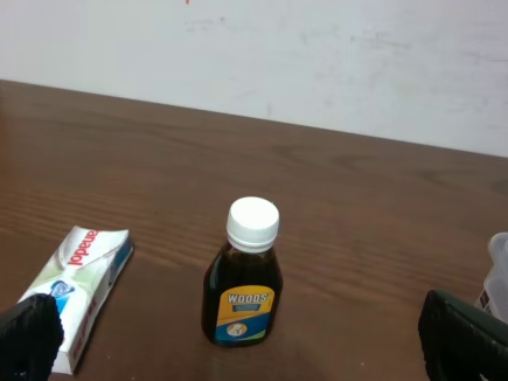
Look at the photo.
**For this image, determine the depth of the white toothpaste box. Give it in centimetres.**
26.9 cm

**The bottle: how wide? Give it in centimetres.**
4.7 cm

**Judging by the image, how wide do you think the white cap is? Give it in centimetres.**
2.8 cm

**Give me the range from the camera to the white cap. Give it in centimetres.**
22.1 cm

